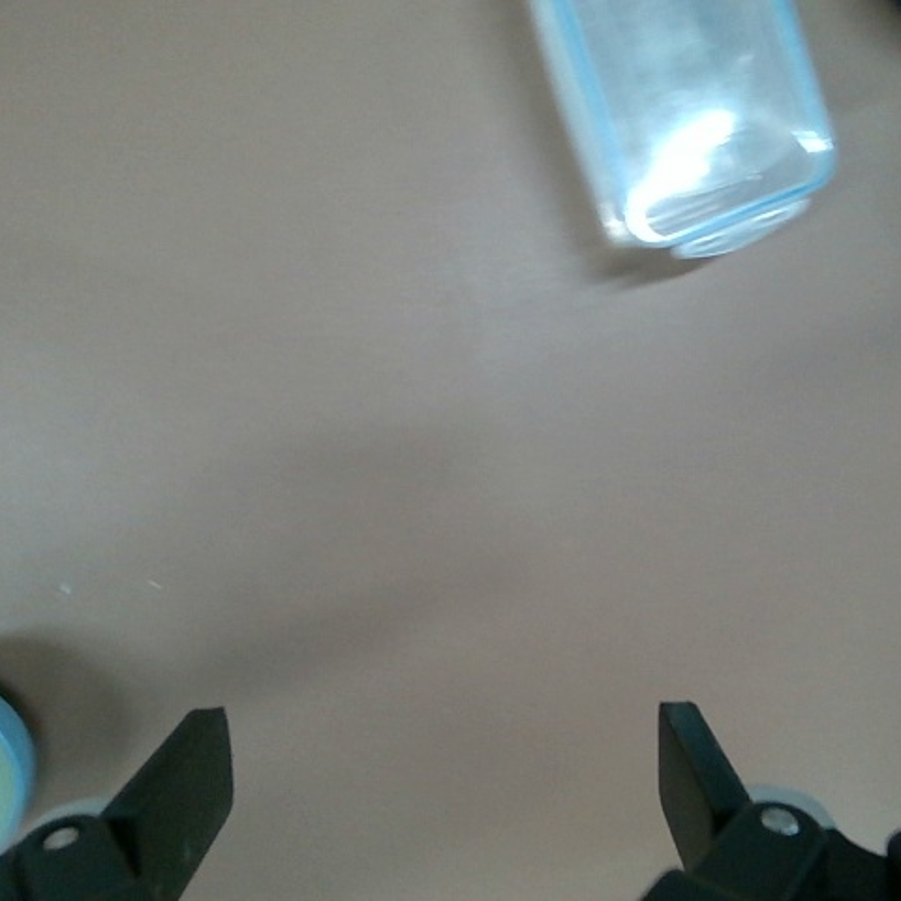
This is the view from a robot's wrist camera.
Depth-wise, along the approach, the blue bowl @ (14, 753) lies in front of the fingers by 11 inches.
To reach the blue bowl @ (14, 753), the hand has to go left.
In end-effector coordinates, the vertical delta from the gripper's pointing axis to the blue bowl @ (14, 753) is 6 inches down.
